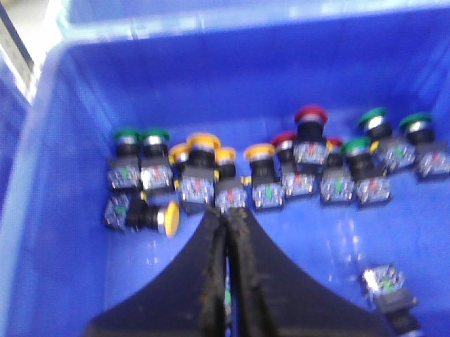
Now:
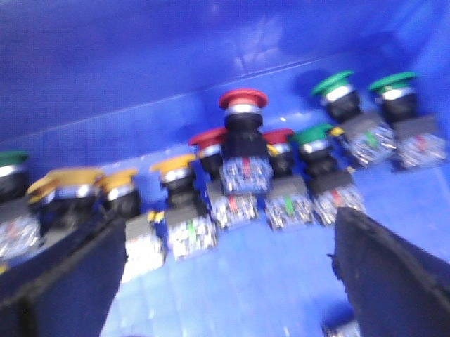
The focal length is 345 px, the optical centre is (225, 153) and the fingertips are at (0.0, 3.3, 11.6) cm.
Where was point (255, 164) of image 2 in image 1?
[317, 148]
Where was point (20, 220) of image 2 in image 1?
[162, 168]
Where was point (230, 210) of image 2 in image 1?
[296, 183]
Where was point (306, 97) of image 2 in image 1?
[353, 129]
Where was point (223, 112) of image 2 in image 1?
[296, 124]
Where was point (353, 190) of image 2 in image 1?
[385, 181]
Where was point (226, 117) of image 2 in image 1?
[299, 125]
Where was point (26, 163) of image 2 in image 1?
[166, 140]
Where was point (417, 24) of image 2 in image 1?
[431, 87]
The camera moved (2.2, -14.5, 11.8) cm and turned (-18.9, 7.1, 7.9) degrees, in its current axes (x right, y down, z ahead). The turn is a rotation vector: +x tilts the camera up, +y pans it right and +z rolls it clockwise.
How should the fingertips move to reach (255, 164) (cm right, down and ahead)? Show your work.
Same point in image 1: (317, 148)
Lens distortion: small
Without the rotation = (317, 148) rotated by (18.9, -7.1, -7.9) degrees = (267, 21)
Shift in y = 21 - 164 = -143 px
Pixels from centre = 21 - 153 = -132 px
Depth = (focal length * move down - pixels from centre * move ahead) / shift = (345 * (-14.5) - (-132) * 11.8) / (-143) = (-5002.5 - (-1557.6)) / (-143) = -3444.9 / (-143) = 24.1 cm
Right of the camera = (x - centre x) * depth / focal length = (255 - 225) * 24.1 / 345 = 2.1 cm
Down from the camera = (y - centre y) * depth / focal length = (164 - 153) * 24.1 / 345 = 0.8 cm
Offset = (right, down, depth) - fingertips = (2.1, 0.8, 24.1) - (0.0, 3.3, 11.6) = (2.1, -2.5, 12.5) cm
Between the fingers? no
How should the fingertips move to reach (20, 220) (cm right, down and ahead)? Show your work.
Same point in image 1: (162, 168)
Lens distortion: small
Without the rotation = (162, 168) rotated by (18.9, -7.1, -7.9) degrees = (108, 63)
Shift in y = 63 - 220 = -157 px
Pixels from centre = 63 - 153 = -90 px
Depth = (focal length * move down - pixels from centre * move ahead) / shift = (345 * (-14.5) - (-90) * 11.8) / (-157) = (-5002.5 - (-1062)) / (-157) = -3940.5 / (-157) = 25.1 cm
Right of the camera ≈ -14.7 cm
Down from the camera ≈ 4.8 cm
Offset = (right, down, depth) - fingertips = (-14.7, 4.8, 25.1) - (0.0, 3.3, 11.6) = (-14.7, 1.5, 13.5) cm
Between the fingers? no
